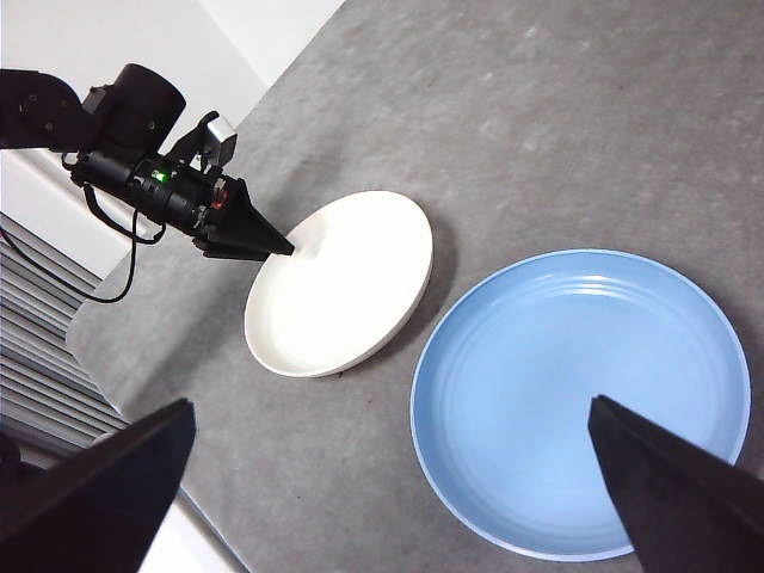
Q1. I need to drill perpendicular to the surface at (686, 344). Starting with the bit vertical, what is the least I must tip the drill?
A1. 21°

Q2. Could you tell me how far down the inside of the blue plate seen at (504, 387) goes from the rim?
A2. 0.019 m

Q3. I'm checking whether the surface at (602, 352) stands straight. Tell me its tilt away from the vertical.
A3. 86°

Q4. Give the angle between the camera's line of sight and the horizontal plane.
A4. 44°

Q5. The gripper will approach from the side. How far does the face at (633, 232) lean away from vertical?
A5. 90°

